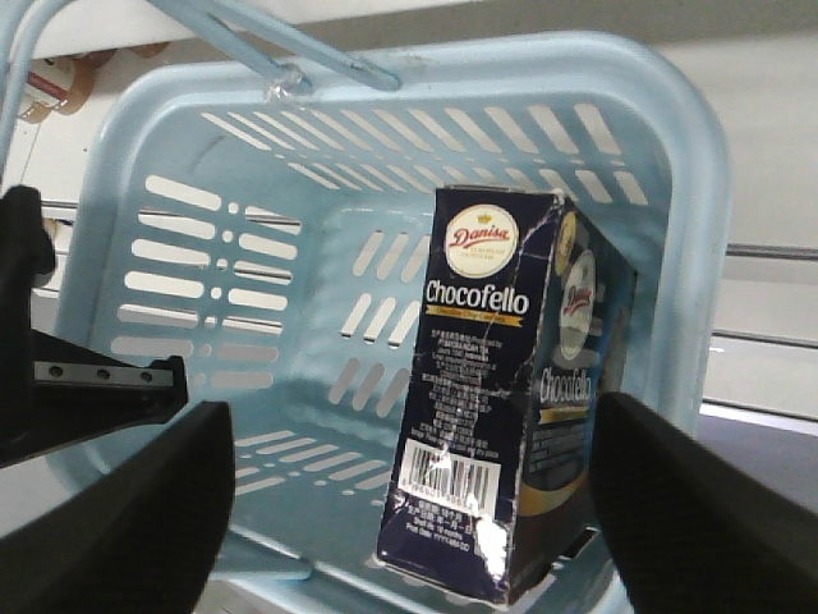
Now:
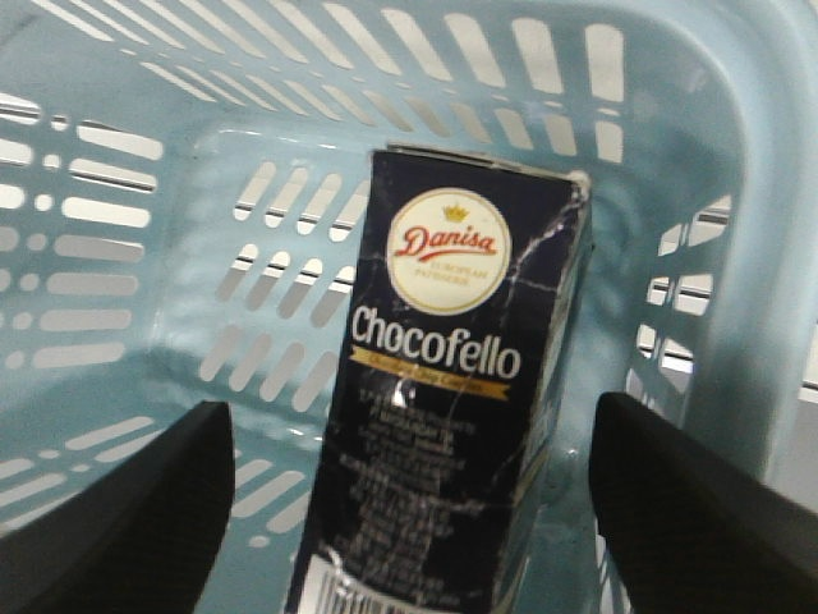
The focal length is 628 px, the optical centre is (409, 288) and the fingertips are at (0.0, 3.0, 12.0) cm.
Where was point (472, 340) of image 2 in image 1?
[497, 291]
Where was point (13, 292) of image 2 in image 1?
[200, 329]
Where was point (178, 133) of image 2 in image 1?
[312, 214]
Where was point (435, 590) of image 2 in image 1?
[482, 447]
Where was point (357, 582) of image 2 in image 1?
[434, 448]
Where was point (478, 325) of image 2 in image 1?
[500, 282]
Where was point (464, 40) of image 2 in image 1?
[502, 123]
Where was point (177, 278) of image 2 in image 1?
[310, 324]
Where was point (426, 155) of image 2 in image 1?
[467, 188]
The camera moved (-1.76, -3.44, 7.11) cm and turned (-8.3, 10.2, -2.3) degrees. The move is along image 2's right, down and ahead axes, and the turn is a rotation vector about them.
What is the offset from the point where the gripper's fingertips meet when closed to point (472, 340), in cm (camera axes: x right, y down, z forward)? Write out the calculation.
In image 1: (497, 291)
Lens distortion: small
With the camera's turn undone = (497, 291) rotated by (8.3, -10.2, 2.3) degrees = (386, 201)
Disparity in y = 201 − 340 = -139 px
Pixels from centre = 201 − 288 = -87 px
Depth = (focal length × move down − pixels from centre × move ahead) ÷ disparity = (628 × (-3.44) − (-87) × 7.11) ÷ (-139) = (-2160.32 − (-618.57)) ÷ (-139) = -1541.75 ÷ (-139) = 11.1 cm
Right of the camera = (x − centre x) × depth ÷ focal length = (472 − 409) × 11.1 ÷ 628 = 1.1 cm
Down from the camera = (y − centre y) × depth ÷ focal length = (340 − 288) × 11.1 ÷ 628 = 0.9 cm
Offset = (right, down, depth) − fingertips = (1.1, 0.9, 11.1) − (0.0, 3.0, 12.0) = (1.1, -2.1, -0.9) cm
Would closing now pinch that exact spot? no
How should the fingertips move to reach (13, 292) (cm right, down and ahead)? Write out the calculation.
In image 1: (200, 329)
Lens distortion: small
With the camera's turn undone = (200, 329) rotated by (8.3, -10.2, 2.3) degrees = (66, 226)
Disparity in y = 226 − 292 = -66 px
Pixels from centre = 226 − 288 = -62 px
Depth = (focal length × move down − pixels from centre × move ahead) ÷ disparity = (628 × (-3.44) − (-62) × 7.11) ÷ (-66) = (-2160.32 − (-440.82)) ÷ (-66) = -1719.5 ÷ (-66) = 26.1 cm
Right of the camera ≈ -16.3 cm
Down from the camera ≈ 0.1 cm
Offset = (right, down, depth) − fingertips = (-16.3, 0.1, 26.1) − (0.0, 3.0, 12.0) = (-16.3, -2.9, 14.1) cm
Would closing now pinch that exact spot? no
